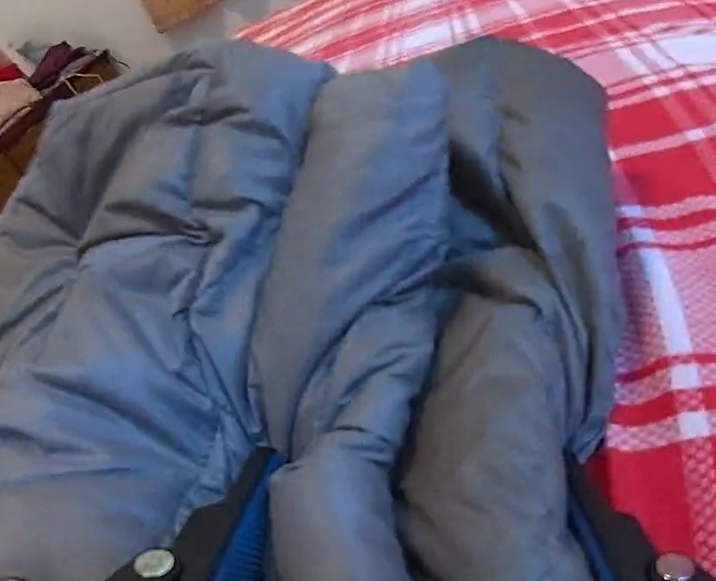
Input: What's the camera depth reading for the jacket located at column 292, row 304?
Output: 12 cm
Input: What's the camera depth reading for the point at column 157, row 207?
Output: 15 cm
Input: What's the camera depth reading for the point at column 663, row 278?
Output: 14 cm
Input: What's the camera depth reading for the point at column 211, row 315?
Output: 14 cm
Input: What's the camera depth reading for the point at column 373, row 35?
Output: 50 cm
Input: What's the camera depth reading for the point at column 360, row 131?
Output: 14 cm
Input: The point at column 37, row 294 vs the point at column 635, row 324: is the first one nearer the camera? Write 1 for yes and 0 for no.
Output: 0
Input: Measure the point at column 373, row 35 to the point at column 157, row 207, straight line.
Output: 43 cm
